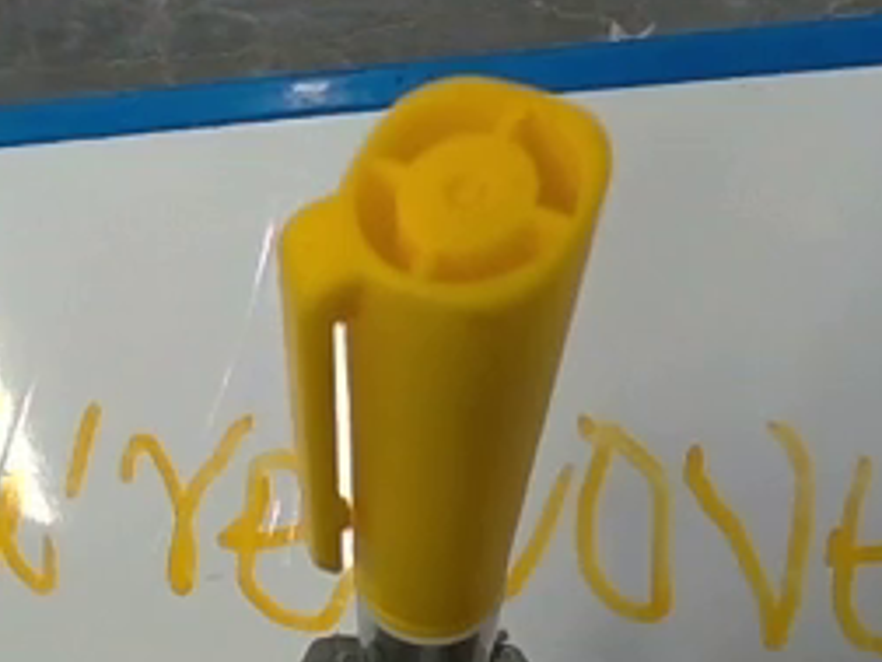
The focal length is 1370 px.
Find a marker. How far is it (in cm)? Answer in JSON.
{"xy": [446, 250], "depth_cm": 6.3}
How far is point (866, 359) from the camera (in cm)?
17.2
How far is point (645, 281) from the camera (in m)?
0.177
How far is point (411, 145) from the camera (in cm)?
6.4
